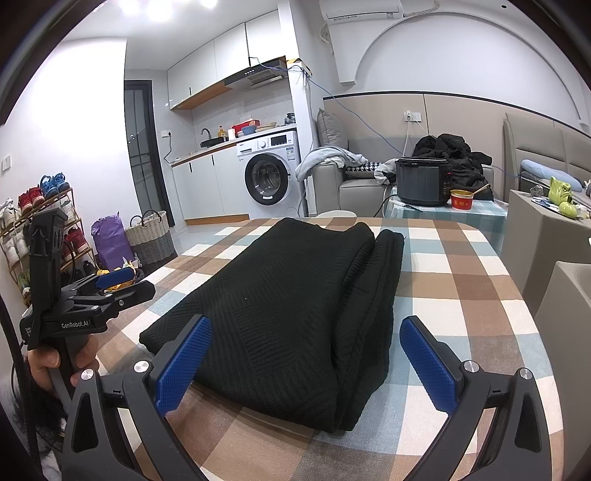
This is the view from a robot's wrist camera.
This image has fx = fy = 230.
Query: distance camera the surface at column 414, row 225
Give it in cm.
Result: 49.5 cm.
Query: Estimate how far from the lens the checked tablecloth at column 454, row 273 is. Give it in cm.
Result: 30.1 cm.
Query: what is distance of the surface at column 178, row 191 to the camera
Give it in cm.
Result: 270.6 cm.
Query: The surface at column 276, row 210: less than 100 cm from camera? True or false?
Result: False.
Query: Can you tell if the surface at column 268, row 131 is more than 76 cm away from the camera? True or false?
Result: True.
